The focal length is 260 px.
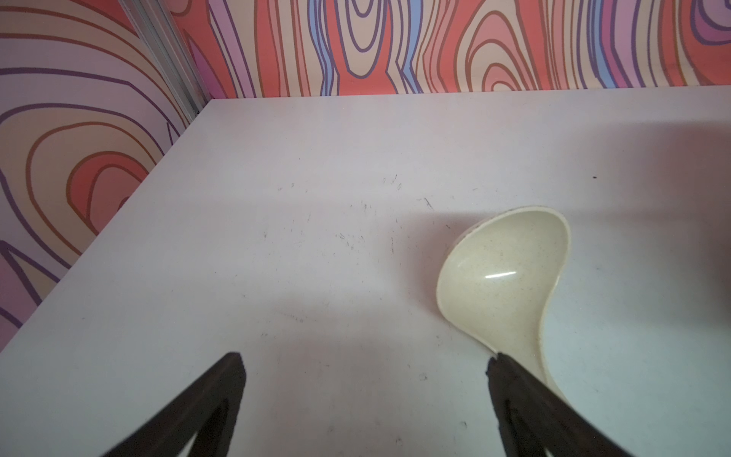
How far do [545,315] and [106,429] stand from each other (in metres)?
0.280

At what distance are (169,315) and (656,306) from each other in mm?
345

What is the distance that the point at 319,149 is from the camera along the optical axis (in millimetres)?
307

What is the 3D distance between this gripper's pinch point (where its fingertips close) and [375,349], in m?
0.077

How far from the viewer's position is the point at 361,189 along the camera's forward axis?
0.260 meters

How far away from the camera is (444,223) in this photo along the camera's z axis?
0.751 feet

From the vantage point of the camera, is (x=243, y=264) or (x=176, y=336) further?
(x=243, y=264)

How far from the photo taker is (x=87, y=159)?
10.76 inches

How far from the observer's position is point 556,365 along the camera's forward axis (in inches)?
6.17

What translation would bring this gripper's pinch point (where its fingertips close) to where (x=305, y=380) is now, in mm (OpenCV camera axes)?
(-38, 40, 63)

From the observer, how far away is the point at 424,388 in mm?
153

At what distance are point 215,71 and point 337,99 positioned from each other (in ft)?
0.645

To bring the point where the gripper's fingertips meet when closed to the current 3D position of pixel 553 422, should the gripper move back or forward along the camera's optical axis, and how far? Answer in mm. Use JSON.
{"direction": "back", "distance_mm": 32}

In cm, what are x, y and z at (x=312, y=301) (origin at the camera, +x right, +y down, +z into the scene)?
(-4.1, 5.3, 18.9)

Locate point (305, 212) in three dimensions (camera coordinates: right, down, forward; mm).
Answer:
(-58, -11, 245)

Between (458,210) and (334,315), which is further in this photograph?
(458,210)

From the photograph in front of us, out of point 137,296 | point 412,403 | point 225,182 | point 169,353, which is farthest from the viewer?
point 225,182

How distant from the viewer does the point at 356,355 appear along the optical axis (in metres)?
0.166

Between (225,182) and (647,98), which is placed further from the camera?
(647,98)

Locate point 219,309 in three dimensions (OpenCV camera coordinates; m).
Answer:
(-0.110, 0.059, 0.190)

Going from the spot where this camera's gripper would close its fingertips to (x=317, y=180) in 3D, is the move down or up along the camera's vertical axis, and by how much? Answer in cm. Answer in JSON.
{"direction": "up", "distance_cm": 9.4}

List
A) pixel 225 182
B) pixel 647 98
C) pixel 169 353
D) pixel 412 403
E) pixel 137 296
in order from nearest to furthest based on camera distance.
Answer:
1. pixel 412 403
2. pixel 169 353
3. pixel 137 296
4. pixel 225 182
5. pixel 647 98

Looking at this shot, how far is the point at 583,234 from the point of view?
0.701 feet

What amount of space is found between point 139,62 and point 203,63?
78 mm

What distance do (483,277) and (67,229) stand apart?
390 mm

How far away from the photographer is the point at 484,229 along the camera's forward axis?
156mm

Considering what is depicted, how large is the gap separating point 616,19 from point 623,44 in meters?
0.038
